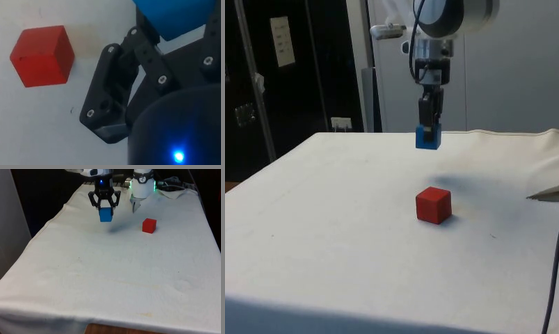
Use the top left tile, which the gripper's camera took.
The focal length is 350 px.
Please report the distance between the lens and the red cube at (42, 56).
0.367 m
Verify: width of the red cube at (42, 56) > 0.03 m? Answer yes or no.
Yes
